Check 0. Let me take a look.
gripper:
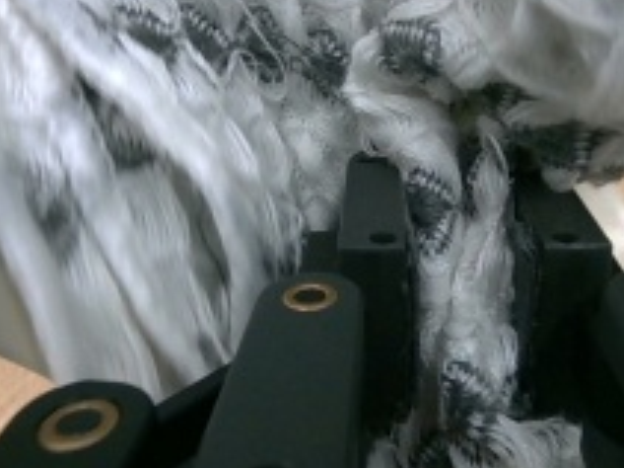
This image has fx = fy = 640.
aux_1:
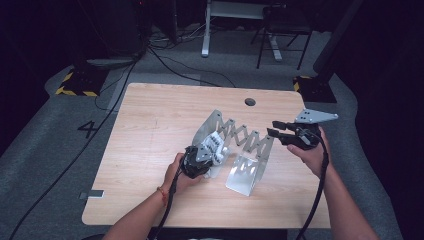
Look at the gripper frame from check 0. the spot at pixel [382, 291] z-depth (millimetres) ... 81
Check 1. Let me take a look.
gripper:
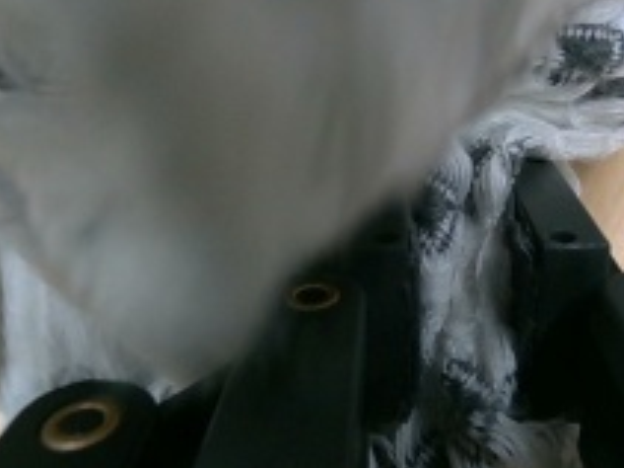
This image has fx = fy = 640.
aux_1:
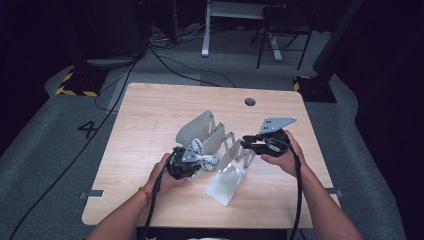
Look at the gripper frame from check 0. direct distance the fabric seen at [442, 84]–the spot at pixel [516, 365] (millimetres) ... 40
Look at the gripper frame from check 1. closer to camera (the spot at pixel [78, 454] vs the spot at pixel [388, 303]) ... spot at pixel [78, 454]
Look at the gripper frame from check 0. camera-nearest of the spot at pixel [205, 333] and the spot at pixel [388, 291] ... spot at pixel [388, 291]
